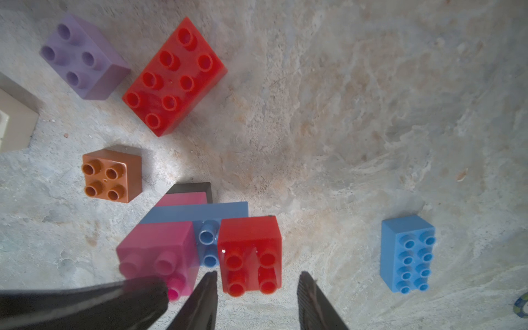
**Question:** How much do the fingers need to go left or right to get in line with the blue brick near x=407, y=234?
**Answer:** 5.0 inches right

**Question:** Is the blue brick near x=407, y=234 still farther away than 4 inches along the line the tool tip is pointing? Write 1 for yes and 0 for no.
**Answer:** 0

**Question:** The small red square lego brick near x=250, y=238: lateral and vertical shift needed to align the TCP?
**Answer:** 0.1 inches left; 1.0 inches up

